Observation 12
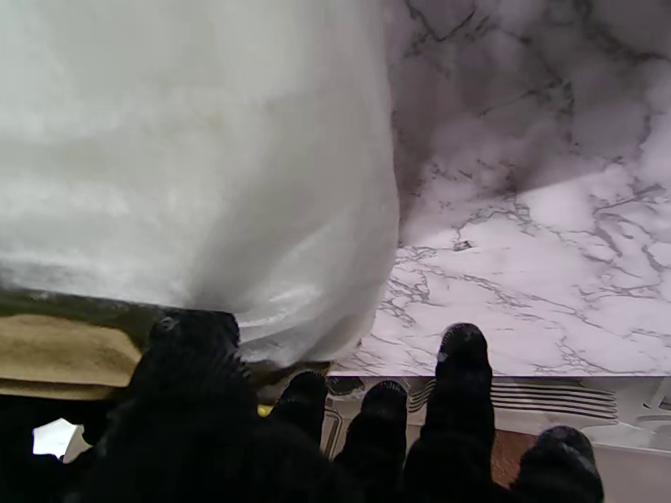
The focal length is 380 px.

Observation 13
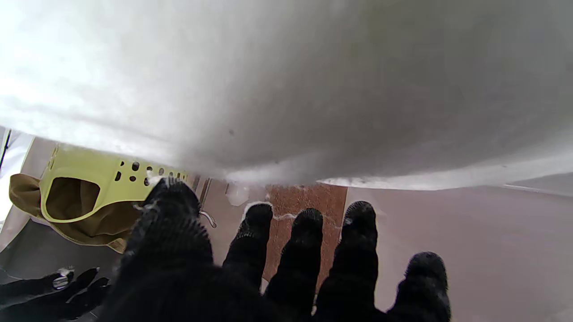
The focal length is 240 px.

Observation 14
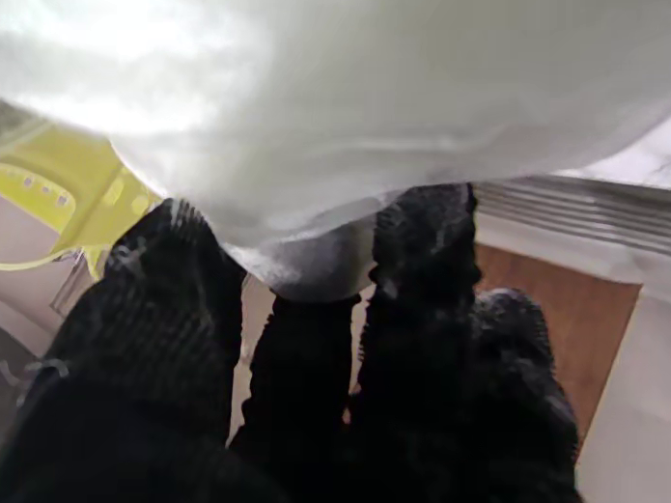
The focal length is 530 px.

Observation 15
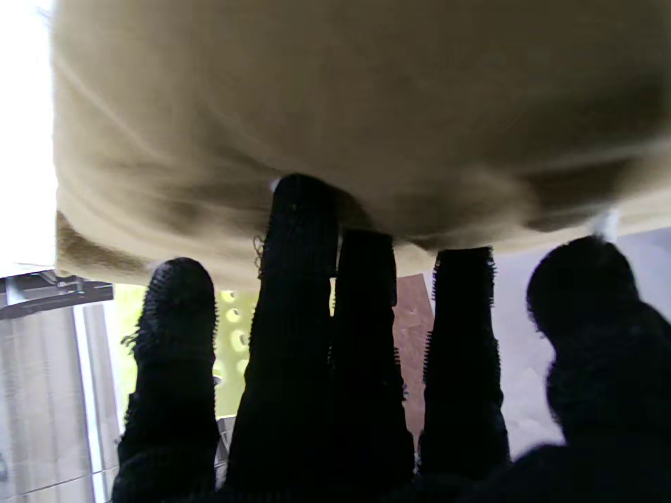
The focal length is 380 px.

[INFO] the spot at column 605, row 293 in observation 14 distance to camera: 408mm
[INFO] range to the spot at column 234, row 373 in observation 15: 257mm
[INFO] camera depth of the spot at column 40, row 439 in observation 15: 442mm
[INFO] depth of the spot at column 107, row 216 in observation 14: 290mm
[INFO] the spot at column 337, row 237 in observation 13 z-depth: 431mm
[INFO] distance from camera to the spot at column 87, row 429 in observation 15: 459mm
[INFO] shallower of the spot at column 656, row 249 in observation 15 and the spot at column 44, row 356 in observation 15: the spot at column 44, row 356 in observation 15
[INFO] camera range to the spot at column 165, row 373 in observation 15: 96mm
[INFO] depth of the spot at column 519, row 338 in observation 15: 677mm
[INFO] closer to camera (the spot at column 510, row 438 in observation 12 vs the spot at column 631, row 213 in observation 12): the spot at column 631, row 213 in observation 12
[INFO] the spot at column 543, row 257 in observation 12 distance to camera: 223mm
